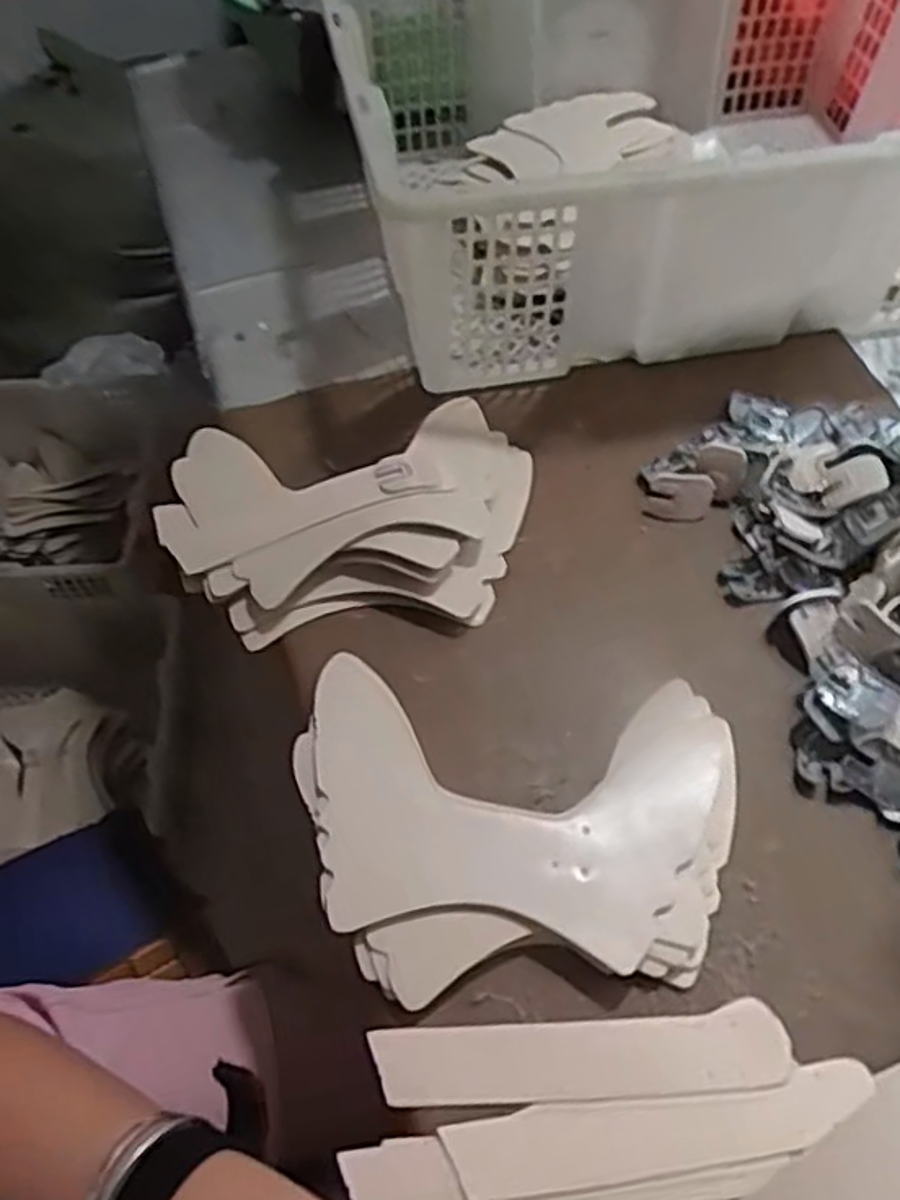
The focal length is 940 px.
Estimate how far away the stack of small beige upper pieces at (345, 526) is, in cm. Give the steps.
Endpoints: (157, 537), (531, 489)
True size: about 24.0 cm
Size in the image = sqrt((531 - 157)^2 + (537 - 489)^2) = 377 px
Depth = focal length * true size / size in the image = 940 * 24.0 / 377 = 59.8 cm
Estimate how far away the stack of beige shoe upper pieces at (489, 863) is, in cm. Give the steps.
Endpoints: (293, 775), (736, 775)
True size: about 22.9 cm
Size in the image = 736 - 293 = 443 px
Depth = focal length * true size / size in the image = 940 * 22.9 / 443 = 48.6 cm
